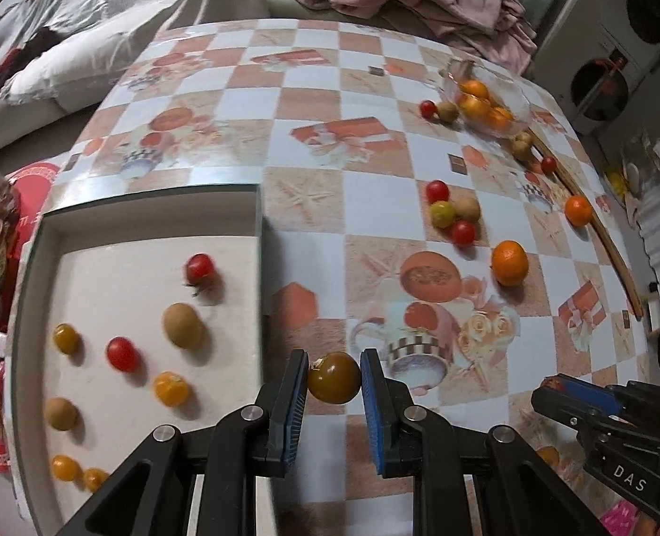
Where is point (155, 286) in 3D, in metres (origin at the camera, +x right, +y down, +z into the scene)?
(-0.125, 0.012, 0.182)

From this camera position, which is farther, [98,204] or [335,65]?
[335,65]

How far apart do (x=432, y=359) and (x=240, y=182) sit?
0.203 metres

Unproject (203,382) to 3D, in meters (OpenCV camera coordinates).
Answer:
(-0.080, 0.072, 0.162)

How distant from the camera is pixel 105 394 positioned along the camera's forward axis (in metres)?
0.144

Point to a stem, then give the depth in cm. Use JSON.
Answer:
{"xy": [197, 290], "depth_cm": 18.6}

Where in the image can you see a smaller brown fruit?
(61,413)

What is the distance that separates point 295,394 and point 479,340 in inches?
6.78

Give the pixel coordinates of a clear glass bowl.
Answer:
[484,102]

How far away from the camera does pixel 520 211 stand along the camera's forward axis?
25.7 centimetres

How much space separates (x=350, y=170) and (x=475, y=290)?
0.479ft

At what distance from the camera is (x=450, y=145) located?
0.909ft

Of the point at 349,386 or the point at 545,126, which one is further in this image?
the point at 545,126

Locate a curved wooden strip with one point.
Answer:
[610,248]

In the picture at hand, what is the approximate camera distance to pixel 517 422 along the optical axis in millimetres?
175

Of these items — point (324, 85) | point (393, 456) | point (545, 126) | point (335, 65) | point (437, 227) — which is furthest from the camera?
point (545, 126)

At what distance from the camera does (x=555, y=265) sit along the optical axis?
0.238m

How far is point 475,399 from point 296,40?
49.2 cm

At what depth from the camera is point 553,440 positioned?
0.169m

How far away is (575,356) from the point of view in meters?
0.202

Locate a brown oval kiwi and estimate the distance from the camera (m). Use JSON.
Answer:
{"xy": [182, 325], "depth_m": 0.153}

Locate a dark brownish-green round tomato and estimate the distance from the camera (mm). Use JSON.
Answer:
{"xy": [335, 377], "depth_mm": 104}

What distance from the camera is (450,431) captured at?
0.061 m
